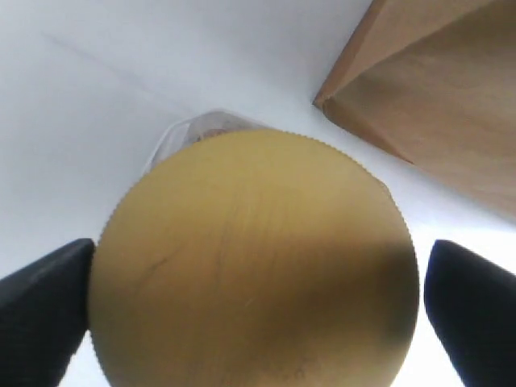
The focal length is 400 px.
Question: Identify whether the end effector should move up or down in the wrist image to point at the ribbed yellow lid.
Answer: up

